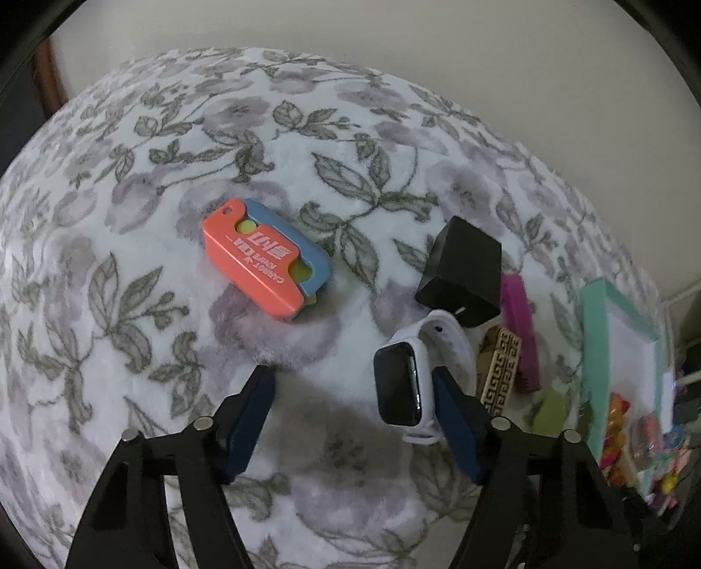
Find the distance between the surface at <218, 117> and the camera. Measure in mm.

Depth: 172 millimeters.

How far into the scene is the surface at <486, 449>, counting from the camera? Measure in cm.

The depth is 6 centimeters.

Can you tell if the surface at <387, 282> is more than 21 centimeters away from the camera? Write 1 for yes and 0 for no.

0

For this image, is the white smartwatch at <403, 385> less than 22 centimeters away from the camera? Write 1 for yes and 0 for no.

1

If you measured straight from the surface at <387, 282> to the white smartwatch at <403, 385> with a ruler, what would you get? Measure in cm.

Around 6 centimeters, point to point.

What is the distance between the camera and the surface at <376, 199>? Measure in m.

I'd estimate 0.16 meters.

